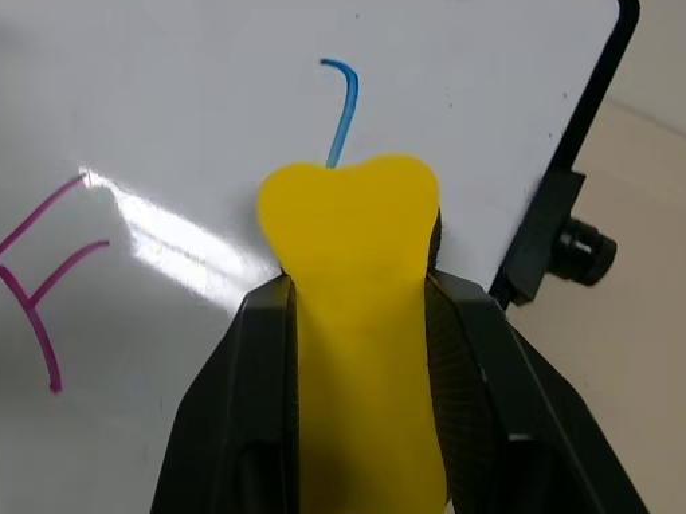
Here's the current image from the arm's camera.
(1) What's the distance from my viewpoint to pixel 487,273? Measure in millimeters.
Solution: 126
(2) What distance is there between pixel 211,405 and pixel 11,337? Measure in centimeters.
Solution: 8
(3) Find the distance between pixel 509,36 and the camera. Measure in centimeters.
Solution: 14
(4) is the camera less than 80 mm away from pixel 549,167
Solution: No.
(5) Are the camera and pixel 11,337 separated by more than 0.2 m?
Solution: No.
